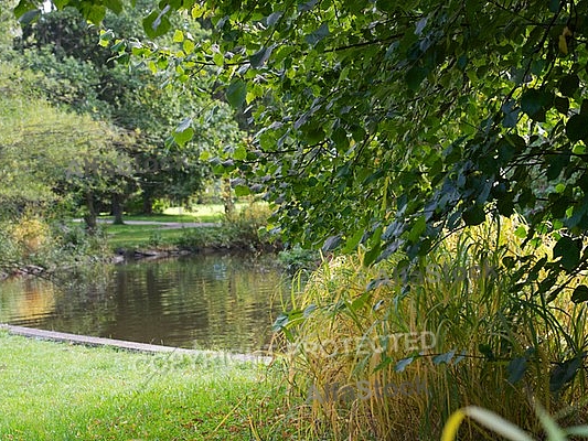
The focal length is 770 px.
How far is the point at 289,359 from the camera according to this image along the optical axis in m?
4.45

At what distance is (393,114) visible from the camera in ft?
9.77

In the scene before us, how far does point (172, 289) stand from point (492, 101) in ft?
47.1

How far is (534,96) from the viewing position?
7.04 ft

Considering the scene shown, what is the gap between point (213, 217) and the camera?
32.5m

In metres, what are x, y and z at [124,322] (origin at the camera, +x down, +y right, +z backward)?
(1.82, -3.02, -13.60)

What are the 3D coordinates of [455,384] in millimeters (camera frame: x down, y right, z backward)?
(742, 730, -3492)

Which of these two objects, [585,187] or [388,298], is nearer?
[585,187]

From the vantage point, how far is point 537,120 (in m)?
2.24

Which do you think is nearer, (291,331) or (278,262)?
(291,331)

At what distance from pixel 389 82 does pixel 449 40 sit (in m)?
0.32

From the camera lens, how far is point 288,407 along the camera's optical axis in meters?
4.59

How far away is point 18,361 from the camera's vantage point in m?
8.84

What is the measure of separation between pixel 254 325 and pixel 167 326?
5.28 ft

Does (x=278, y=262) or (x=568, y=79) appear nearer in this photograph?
(x=568, y=79)

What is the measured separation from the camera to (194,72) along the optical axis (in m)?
3.91

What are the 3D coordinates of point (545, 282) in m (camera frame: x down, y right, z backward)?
(0.22, 0.88, -2.69)

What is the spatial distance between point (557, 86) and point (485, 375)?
5.34ft

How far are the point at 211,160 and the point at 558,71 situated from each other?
186 cm

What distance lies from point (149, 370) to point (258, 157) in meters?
4.53

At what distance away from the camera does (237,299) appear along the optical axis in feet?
49.9

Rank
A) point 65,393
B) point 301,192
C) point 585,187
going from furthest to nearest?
point 65,393
point 301,192
point 585,187

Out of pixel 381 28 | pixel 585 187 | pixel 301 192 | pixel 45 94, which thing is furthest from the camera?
pixel 45 94
